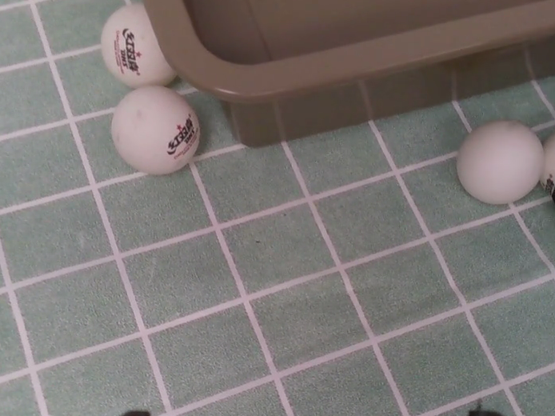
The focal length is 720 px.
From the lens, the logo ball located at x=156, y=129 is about thirty-two centimetres away.
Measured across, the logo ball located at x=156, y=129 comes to four centimetres.
